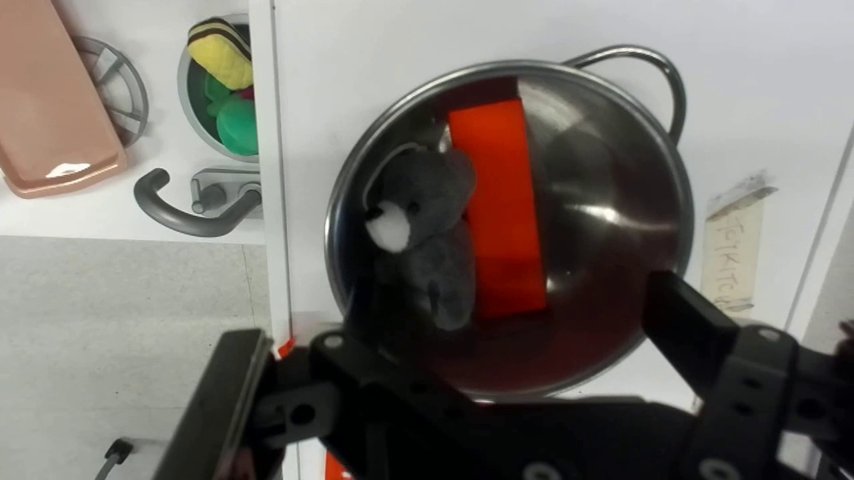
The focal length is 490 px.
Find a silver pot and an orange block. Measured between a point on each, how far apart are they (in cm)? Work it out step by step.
Silver pot: at (612, 189), depth ≈ 18.6 cm
Orange block: at (488, 125), depth ≈ 17.9 cm
Gap in the image plane ≈ 5.3 cm
Depth gap = 18.6 - 17.9 = 0.7 cm
Total distance = sqrt(gap in the image plane^2 + depth gap^2) = sqrt(5.3^2 + 0.7^2) = 5.3 cm
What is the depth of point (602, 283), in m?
0.19
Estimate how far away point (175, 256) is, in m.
1.15
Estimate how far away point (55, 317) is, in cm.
121.4
